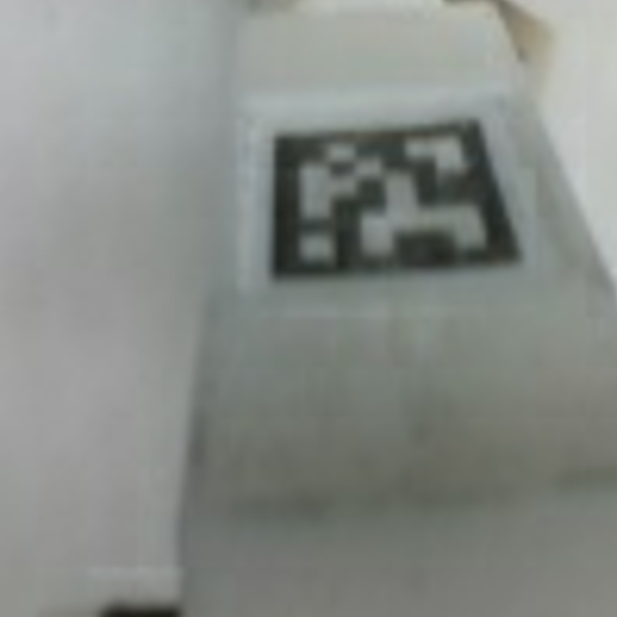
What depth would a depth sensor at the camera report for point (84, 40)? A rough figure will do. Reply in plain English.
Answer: Measured from the camera, point (84, 40) is 143 millimeters away.
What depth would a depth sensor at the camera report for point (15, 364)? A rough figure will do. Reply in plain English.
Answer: Measured from the camera, point (15, 364) is 153 millimeters away.
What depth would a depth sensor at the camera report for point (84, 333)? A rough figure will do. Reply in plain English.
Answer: Measured from the camera, point (84, 333) is 153 millimeters away.
